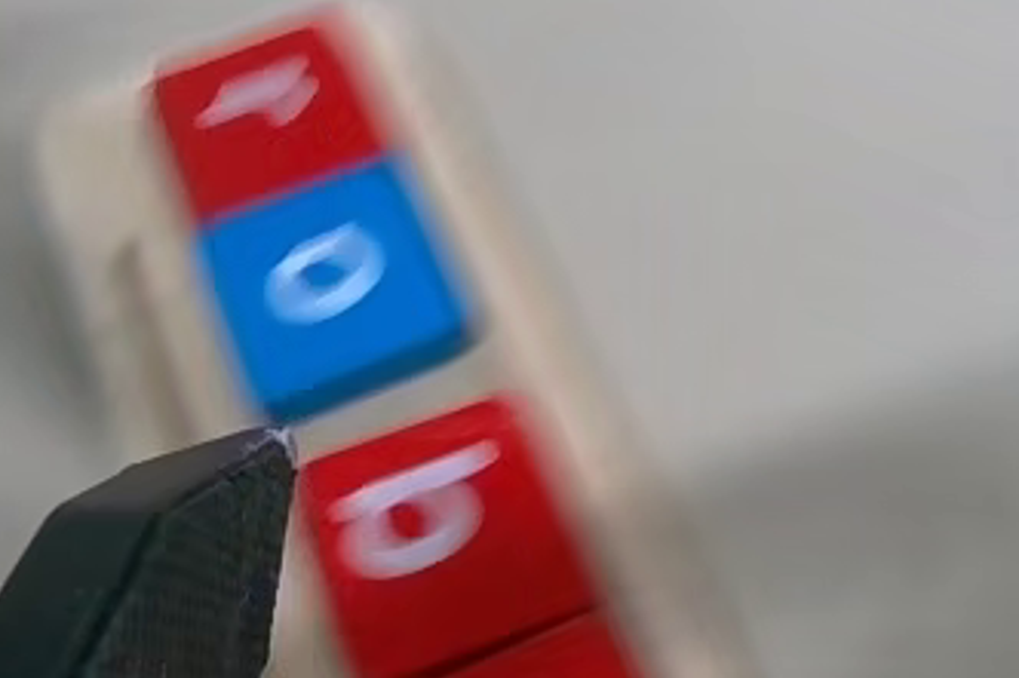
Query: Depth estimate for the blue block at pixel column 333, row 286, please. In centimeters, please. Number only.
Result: 16.6
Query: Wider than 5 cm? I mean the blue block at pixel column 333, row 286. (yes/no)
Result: no
